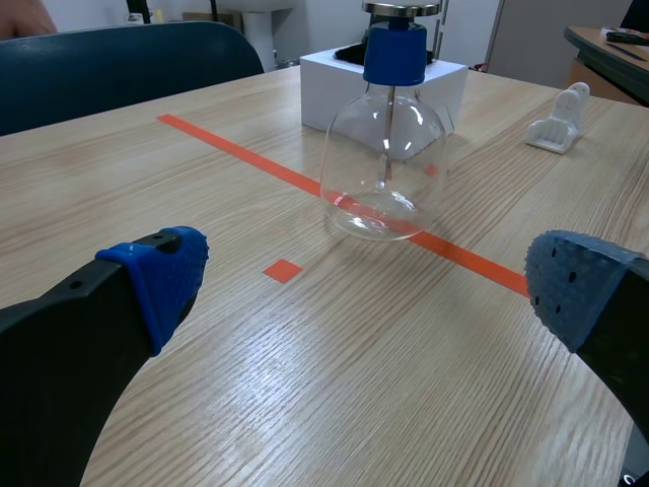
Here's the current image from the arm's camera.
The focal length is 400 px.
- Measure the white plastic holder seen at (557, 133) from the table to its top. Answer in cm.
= 6.1
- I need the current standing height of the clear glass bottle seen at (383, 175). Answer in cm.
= 10.4
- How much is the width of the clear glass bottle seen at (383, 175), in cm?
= 8.7
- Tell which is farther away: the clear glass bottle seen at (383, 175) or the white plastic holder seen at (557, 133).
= white plastic holder
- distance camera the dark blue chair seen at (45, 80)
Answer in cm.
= 50.1
